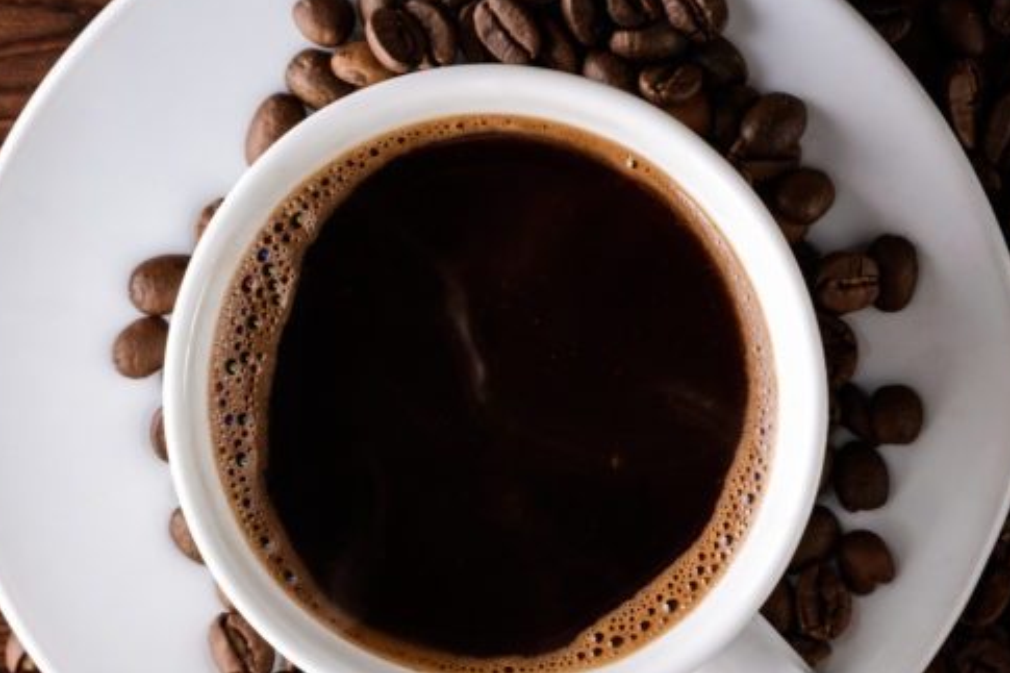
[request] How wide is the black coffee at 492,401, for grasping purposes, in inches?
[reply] 3.0 in.
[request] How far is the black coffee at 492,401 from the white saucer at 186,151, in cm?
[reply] 5.5 cm.
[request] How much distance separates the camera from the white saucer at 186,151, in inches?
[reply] 14.8 in.
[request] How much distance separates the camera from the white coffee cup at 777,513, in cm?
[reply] 35.0 cm.
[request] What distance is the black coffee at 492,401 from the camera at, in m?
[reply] 0.363 m.
